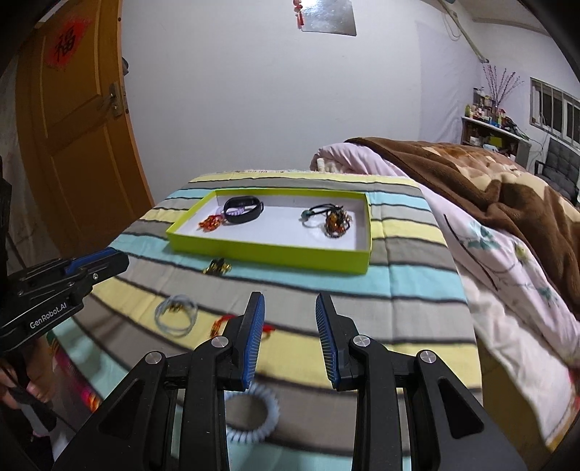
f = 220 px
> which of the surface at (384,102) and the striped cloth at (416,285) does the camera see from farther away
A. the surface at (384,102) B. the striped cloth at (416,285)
A. the surface at (384,102)
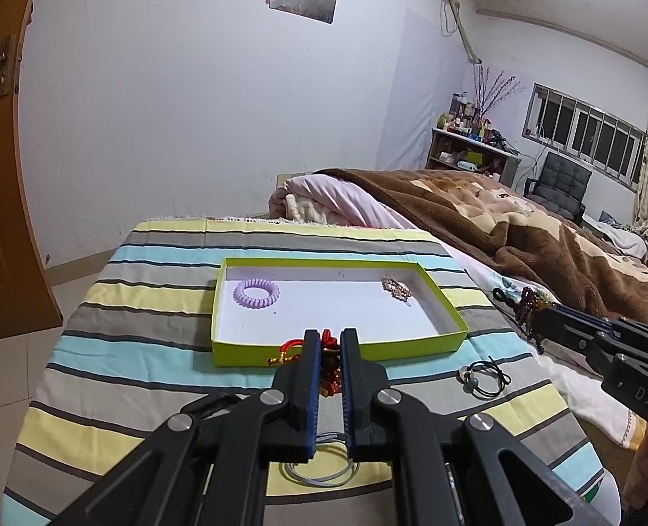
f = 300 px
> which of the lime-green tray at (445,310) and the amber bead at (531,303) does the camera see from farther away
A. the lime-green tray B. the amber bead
A. the lime-green tray
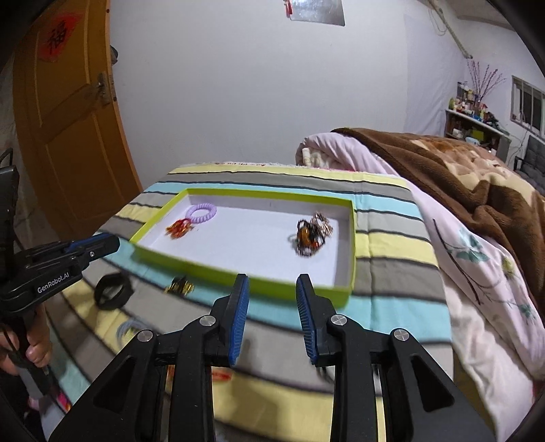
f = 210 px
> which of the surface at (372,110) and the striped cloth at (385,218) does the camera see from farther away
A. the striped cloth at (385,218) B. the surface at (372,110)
B. the surface at (372,110)
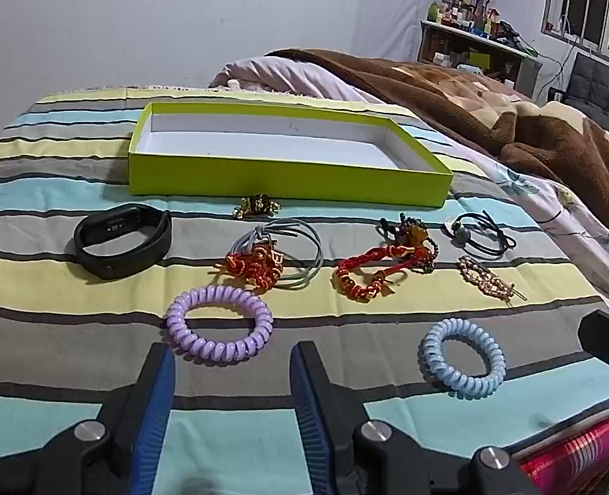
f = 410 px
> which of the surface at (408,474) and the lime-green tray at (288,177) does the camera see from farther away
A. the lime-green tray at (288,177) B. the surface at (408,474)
A. the lime-green tray at (288,177)
